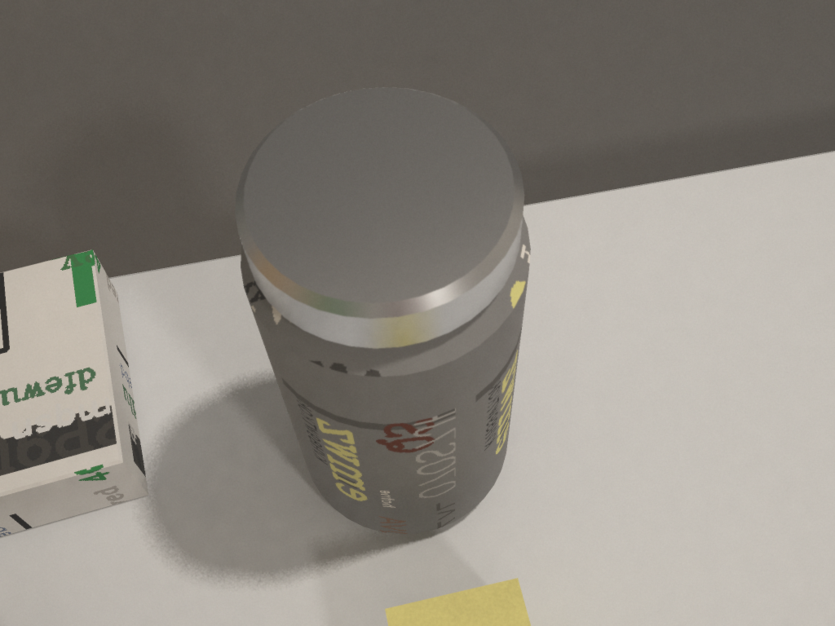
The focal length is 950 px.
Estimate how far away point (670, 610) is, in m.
0.259
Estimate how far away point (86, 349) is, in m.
0.276
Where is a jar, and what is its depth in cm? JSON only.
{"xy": [390, 297], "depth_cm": 16.8}
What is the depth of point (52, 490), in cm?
26.0
